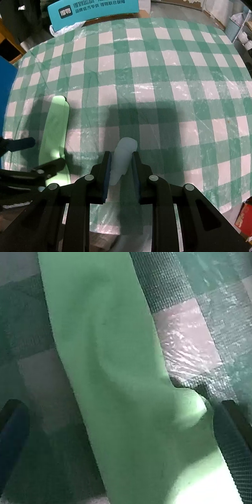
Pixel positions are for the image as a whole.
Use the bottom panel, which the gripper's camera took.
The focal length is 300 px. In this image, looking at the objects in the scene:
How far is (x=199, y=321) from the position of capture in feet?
0.445

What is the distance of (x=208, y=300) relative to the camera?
0.136 meters

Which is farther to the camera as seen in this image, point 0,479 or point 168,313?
point 168,313

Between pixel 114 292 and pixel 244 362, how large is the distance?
0.073m

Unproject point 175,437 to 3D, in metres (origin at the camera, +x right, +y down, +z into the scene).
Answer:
(0.020, 0.024, 0.115)

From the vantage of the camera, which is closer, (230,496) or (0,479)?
(0,479)

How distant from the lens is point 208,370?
0.137 m

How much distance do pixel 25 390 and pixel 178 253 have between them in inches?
3.78

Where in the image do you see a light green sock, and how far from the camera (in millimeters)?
[111,366], 115 millimeters

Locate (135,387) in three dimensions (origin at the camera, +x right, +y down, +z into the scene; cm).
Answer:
(0.3, 0.4, 11.3)

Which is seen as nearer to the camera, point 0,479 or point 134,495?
point 0,479

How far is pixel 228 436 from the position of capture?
0.104 meters

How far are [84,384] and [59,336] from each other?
22 millimetres

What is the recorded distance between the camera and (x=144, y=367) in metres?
0.121

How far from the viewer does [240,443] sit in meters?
0.093

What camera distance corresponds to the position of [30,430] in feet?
0.408

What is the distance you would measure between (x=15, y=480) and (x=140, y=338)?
85 millimetres

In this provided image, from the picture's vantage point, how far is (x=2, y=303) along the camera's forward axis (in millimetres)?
119
